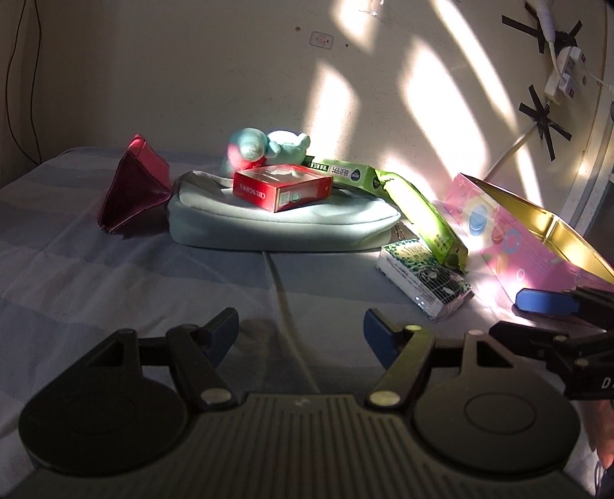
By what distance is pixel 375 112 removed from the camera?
0.42 m

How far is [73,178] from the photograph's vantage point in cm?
27.8

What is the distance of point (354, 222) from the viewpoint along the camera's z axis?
0.812ft

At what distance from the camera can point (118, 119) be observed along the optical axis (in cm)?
37.8

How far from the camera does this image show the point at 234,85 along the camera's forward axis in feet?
1.24

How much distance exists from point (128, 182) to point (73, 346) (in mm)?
127

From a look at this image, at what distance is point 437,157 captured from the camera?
1.535 ft

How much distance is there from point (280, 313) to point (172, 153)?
0.36 meters

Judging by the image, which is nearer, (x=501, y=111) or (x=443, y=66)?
(x=443, y=66)

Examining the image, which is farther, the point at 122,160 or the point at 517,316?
the point at 517,316

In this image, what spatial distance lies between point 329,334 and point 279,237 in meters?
0.09

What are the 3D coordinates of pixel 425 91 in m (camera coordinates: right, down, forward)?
(0.210, -0.260, 0.397)

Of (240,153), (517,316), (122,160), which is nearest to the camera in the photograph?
(122,160)

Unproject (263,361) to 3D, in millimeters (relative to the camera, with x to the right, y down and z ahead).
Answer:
(-20, 63, 148)

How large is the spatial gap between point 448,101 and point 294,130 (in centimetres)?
27.9

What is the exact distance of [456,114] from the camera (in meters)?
0.42

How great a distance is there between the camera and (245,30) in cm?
33.0

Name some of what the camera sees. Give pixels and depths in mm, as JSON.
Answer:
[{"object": "wall", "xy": [230, 77], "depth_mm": 371}, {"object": "tissue pack", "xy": [426, 278], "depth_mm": 210}, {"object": "dark red triangular pouch", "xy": [134, 190], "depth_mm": 194}, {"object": "green box", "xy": [345, 173], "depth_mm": 311}, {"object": "teal plush", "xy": [269, 148], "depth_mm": 322}, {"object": "striped sheet", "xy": [96, 276], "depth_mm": 166}]
